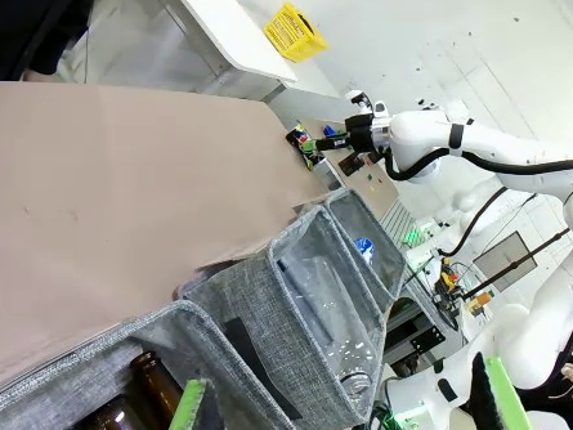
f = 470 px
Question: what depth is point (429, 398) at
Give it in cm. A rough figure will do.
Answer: 93 centimeters

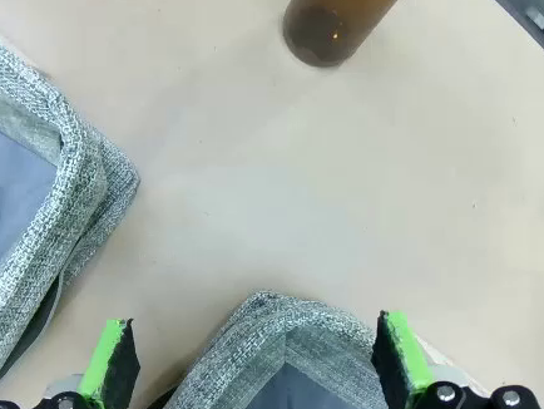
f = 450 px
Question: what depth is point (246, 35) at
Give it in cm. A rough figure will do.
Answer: 29 centimeters

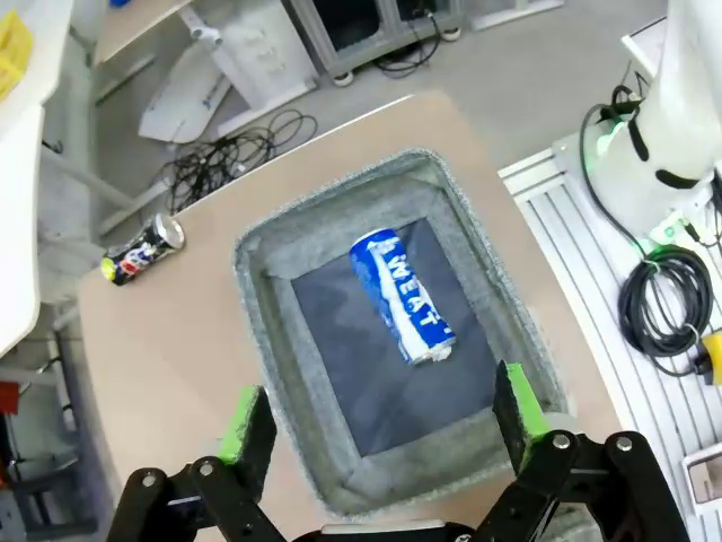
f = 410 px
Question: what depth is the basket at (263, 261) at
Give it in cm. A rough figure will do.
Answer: 42 centimeters

